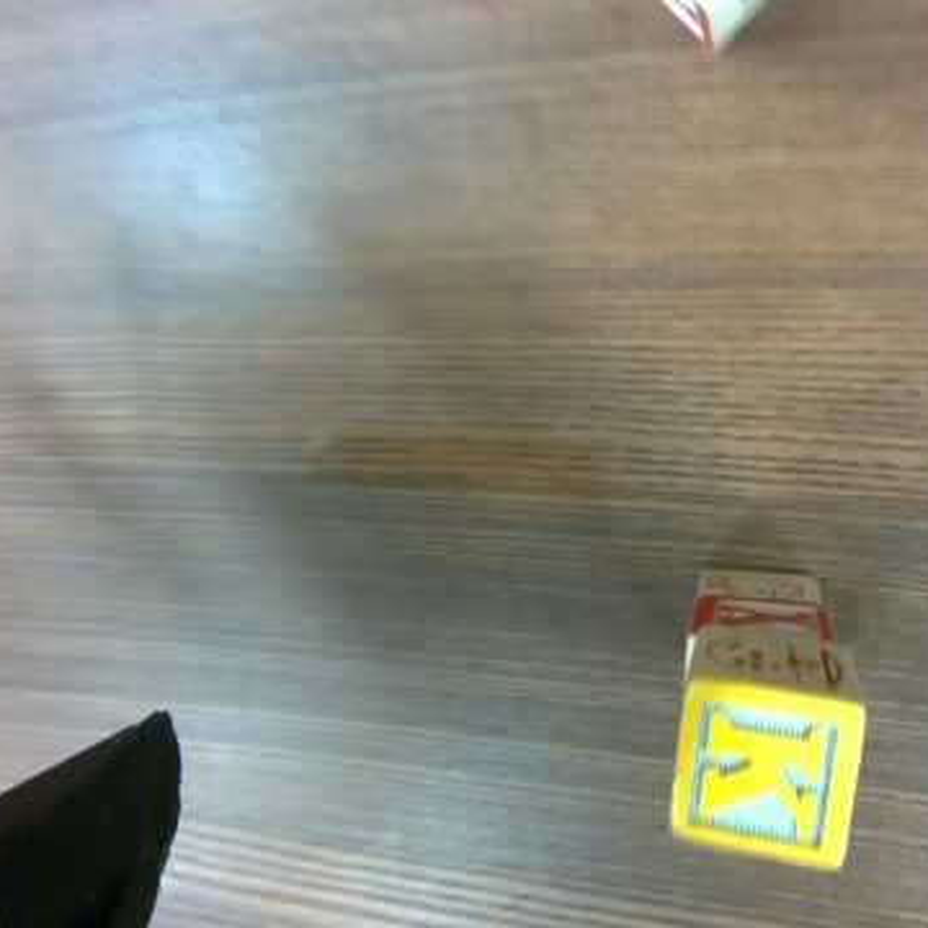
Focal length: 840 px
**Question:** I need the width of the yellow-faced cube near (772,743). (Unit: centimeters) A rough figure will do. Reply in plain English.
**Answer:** My estimate is 3 cm.

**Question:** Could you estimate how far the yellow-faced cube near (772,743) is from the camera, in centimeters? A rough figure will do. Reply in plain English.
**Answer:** 14 cm.

